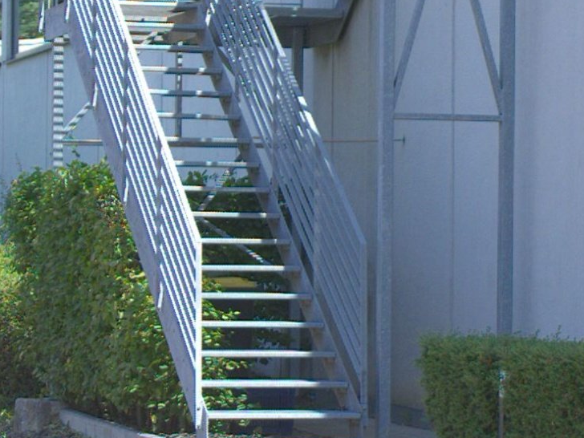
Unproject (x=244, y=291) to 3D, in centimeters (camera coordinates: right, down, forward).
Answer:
(-33, 51, 1921)

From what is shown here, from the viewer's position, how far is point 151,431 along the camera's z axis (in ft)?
62.9

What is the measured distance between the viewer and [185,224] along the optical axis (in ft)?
59.3

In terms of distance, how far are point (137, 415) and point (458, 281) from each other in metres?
2.86

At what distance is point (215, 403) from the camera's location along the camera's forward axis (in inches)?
680

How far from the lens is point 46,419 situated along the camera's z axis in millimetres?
21613

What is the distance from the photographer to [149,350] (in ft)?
62.0

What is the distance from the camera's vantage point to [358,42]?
21.9m

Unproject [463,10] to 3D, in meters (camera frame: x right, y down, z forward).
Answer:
(1.21, -1.46, 19.64)

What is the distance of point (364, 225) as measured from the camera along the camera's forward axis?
17.7m

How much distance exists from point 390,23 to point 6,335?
457 centimetres

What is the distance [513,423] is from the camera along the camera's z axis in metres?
15.2

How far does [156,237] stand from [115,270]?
0.58 meters

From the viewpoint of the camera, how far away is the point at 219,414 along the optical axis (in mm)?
18801

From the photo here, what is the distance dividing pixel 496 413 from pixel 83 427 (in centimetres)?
626

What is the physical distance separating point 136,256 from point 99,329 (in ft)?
4.29

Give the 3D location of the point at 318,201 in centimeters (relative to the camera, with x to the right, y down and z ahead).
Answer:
(18, -12, 1895)
